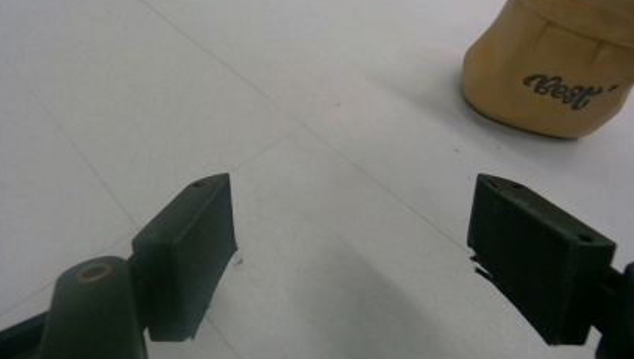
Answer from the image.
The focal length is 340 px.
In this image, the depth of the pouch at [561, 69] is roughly 159 mm.
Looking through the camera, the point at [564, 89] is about 164 mm away.
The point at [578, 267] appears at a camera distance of 65 mm.
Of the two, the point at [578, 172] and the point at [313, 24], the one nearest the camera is the point at [578, 172].
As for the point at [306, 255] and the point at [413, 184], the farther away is the point at [413, 184].
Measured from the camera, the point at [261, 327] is 119 mm away.
